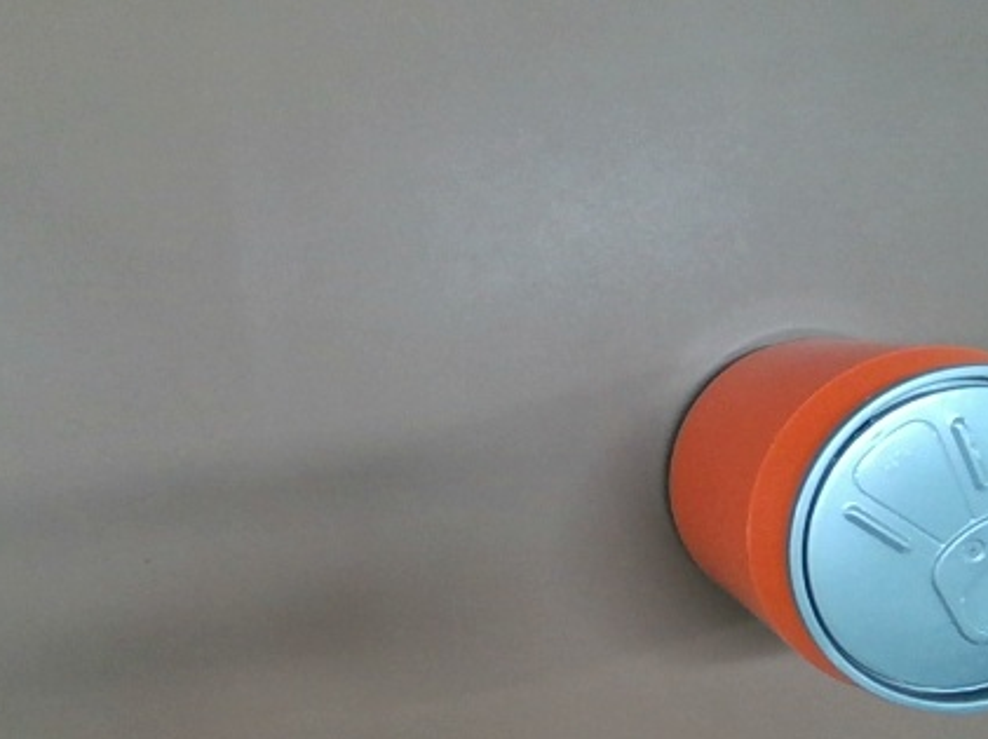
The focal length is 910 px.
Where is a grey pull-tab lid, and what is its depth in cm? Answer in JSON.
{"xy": [968, 545], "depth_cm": 41.8}
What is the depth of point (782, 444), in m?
0.448
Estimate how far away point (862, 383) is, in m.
0.431
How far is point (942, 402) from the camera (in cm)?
40.7
